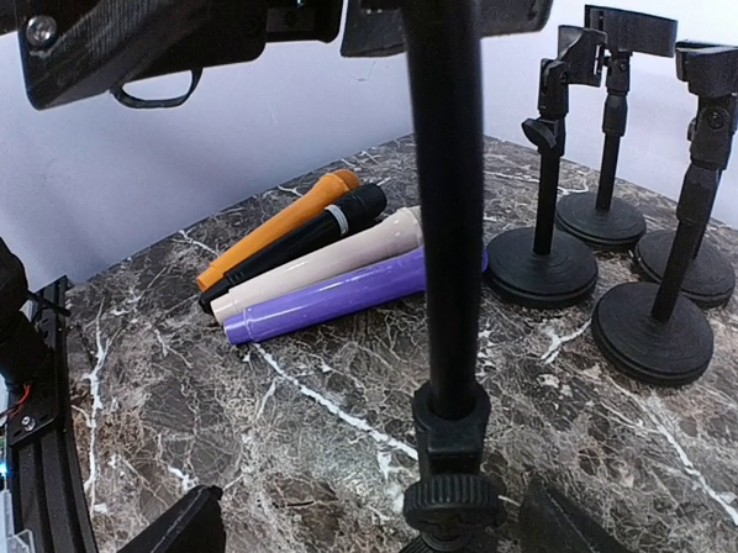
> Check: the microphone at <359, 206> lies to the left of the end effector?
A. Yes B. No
A.
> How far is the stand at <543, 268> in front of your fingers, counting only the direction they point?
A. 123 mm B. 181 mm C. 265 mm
C.
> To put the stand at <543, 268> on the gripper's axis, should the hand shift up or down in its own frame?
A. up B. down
B.
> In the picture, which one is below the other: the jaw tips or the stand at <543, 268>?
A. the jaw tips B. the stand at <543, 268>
A.
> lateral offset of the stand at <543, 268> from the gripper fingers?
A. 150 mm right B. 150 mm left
A.
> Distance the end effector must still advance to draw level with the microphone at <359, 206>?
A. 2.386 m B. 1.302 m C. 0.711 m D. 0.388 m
D.
